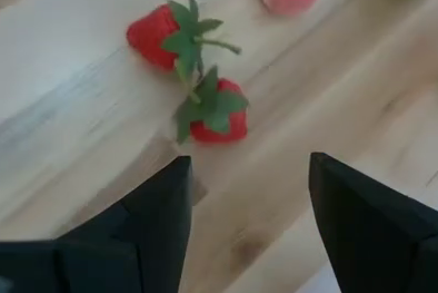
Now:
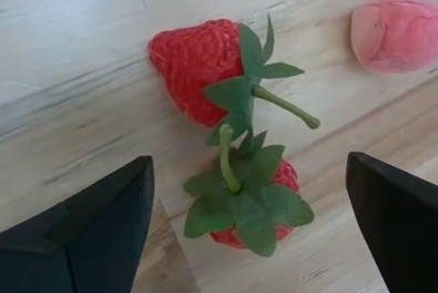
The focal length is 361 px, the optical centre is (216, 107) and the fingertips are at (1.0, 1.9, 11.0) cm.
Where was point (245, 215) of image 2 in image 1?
[209, 114]
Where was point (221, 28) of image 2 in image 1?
[162, 10]
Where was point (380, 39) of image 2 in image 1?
out of view
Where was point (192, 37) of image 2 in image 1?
[148, 19]
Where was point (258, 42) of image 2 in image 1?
[187, 9]
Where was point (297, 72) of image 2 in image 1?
[218, 23]
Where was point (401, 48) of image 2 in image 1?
out of view
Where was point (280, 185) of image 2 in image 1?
[225, 90]
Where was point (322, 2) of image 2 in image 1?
out of view
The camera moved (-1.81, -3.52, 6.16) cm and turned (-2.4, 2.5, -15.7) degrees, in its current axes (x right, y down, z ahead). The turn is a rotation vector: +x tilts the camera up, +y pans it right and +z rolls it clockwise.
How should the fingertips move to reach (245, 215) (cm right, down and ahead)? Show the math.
Match in image 1: (209, 114)
Lens distortion: small
Without the rotation = (209, 114) rotated by (2.4, -2.5, 15.7) degrees = (194, 95)
Parallax in y = 95 − 215 = -120 px
Pixels from centre = 95 − 107 = -12 px
Depth = (focal length × move down − pixels from centre × move ahead) ÷ parallax = (361 × (-3.52) − (-12) × 6.16) ÷ (-120) = (-1270.72 − (-73.92)) ÷ (-120) = -1196.8 ÷ (-120) = 10.0 cm
Right of the camera = (x − centre x) × depth ÷ focal length = (245 − 216) × 10.0 ÷ 361 = 0.8 cm
Down from the camera = (y − centre y) × depth ÷ focal length = (215 − 107) × 10.0 ÷ 361 = 3.0 cm
From the fingertips = (right, down, depth) − fingertips = (0.8, 3.0, 10.0) − (1.0, 1.9, 11.0) = (-0.2, 1.1, -1.0) cm
Would closing now pinch that exact spot? yes
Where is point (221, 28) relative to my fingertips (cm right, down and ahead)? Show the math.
Match in image 1: (162, 10)
Lens distortion: small
Without the rotation = (162, 10) rotated by (2.4, -2.5, 15.7) degrees = (176, -20)
Parallax in y = -20 − 28 = -48 px
Pixels from centre = -20 − 107 = -127 px
Depth = (focal length × move down − pixels from centre × move ahead) ÷ parallax = (361 × (-3.52) − (-127) × 6.16) ÷ (-48) = (-1270.72 − (-782.32)) ÷ (-48) = -488.4 ÷ (-48) = 10.2 cm
Right of the camera = (x − centre x) × depth ÷ focal length = (221 − 216) × 10.2 ÷ 361 = 0.1 cm
Down from the camera = (y − centre y) × depth ÷ focal length = (28 − 107) × 10.2 ÷ 361 = -2.2 cm
From the fingertips = (right, down, depth) − fingertips = (0.1, -2.2, 10.2) − (1.0, 1.9, 11.0) = (-0.9, -4.1, -0.8) cm
Would closing now pinch that exact spot? no
